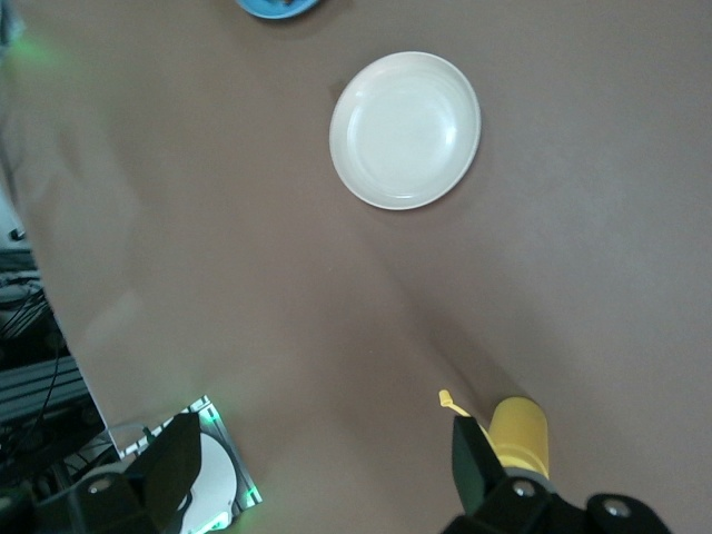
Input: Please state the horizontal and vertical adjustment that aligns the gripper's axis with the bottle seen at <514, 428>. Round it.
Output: right 17 centimetres, down 13 centimetres
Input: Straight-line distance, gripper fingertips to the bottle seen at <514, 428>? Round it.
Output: 34 centimetres
